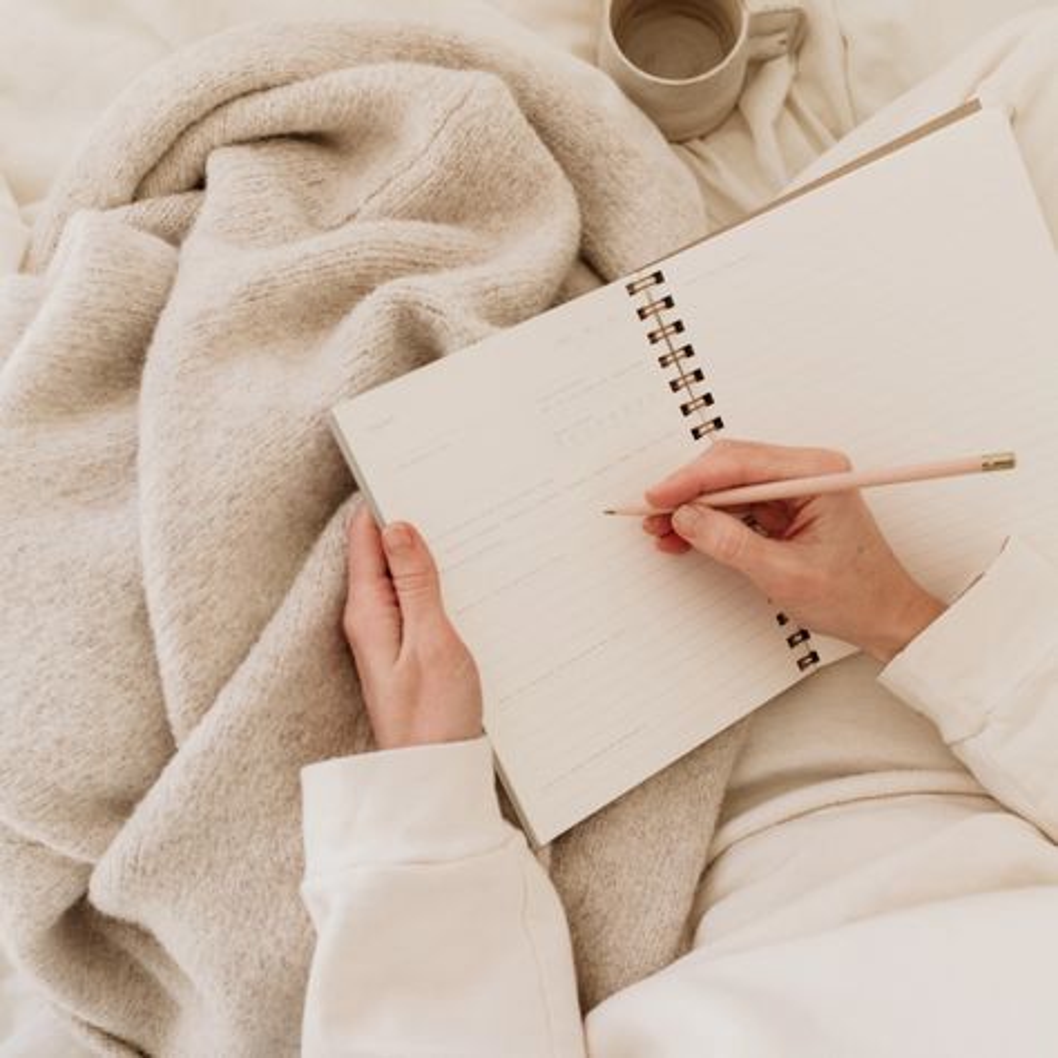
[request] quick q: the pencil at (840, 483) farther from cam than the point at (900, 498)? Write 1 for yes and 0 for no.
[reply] 0
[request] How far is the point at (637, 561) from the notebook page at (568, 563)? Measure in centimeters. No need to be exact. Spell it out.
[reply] three centimetres
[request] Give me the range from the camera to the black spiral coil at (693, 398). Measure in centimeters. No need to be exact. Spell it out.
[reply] seventy-two centimetres
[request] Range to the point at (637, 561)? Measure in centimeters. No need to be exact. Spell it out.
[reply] seventy centimetres
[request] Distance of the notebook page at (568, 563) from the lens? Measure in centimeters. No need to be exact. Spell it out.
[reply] sixty-nine centimetres
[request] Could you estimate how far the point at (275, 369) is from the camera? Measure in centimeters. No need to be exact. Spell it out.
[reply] seventy centimetres
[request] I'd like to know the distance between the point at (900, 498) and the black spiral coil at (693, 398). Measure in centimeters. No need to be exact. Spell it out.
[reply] eleven centimetres
